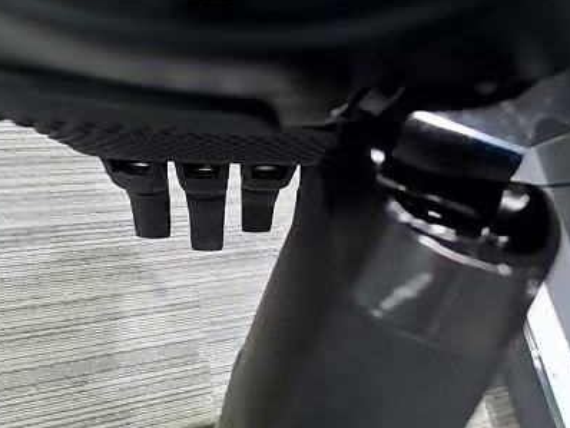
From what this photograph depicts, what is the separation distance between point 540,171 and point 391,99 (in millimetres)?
720

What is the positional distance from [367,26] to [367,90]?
0.01 metres

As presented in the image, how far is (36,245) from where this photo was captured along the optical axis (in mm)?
566

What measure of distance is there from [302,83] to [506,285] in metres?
0.04

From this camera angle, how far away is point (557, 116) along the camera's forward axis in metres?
0.07

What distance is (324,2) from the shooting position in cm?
5.4

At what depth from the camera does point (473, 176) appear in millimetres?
74

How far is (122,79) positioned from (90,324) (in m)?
0.57

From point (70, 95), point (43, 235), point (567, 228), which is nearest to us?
point (70, 95)

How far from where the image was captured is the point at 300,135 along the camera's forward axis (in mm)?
74

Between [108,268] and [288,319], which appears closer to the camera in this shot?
[288,319]

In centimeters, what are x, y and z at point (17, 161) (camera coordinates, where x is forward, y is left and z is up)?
(59.4, 37.4, 7.4)

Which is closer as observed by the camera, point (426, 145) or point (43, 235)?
point (426, 145)

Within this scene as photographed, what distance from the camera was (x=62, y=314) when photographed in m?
0.55

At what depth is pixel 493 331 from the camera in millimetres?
71

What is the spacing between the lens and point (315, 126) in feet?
0.24

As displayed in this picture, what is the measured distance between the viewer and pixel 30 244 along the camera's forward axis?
56.3cm

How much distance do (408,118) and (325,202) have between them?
0.02 meters

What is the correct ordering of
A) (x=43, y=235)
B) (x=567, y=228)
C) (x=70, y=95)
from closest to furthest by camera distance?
(x=70, y=95)
(x=43, y=235)
(x=567, y=228)

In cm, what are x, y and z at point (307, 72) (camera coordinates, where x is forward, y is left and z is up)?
(6.2, -0.3, 1.9)

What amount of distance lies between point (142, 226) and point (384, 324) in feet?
0.37

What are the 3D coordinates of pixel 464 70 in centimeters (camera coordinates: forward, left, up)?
(6.4, -2.5, 2.0)
